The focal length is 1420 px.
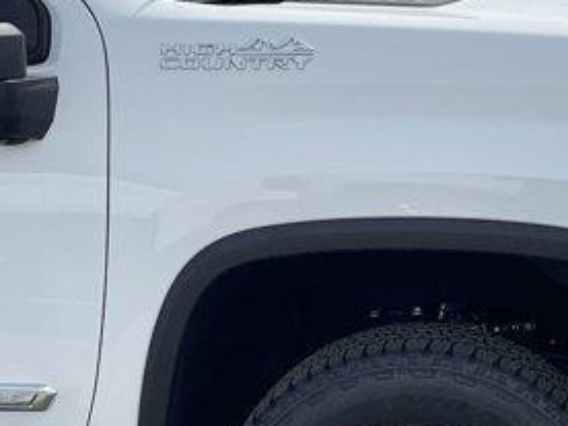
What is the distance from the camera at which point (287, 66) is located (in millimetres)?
2871

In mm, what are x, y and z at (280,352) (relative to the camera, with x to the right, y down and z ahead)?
(-8, 344, 3485)

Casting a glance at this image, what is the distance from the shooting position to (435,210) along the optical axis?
9.19ft

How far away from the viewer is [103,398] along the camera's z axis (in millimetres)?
2985

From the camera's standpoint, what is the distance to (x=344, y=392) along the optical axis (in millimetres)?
2909

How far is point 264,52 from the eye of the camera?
9.46 feet

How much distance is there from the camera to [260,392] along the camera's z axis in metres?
3.53

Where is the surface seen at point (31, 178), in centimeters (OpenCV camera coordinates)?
(-51, -7, 294)

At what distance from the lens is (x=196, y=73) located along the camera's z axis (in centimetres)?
290

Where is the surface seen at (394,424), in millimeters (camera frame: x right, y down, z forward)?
(226, 436, 2901)

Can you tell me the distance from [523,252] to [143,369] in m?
0.82

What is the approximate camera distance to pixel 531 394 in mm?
2874

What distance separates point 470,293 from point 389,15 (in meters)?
0.69

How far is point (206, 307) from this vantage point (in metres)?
3.03

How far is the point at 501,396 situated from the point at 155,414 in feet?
2.37

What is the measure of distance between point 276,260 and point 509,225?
1.69 feet

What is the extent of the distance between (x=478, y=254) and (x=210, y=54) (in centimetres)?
70

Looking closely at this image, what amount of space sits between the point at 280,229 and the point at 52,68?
1.89 ft
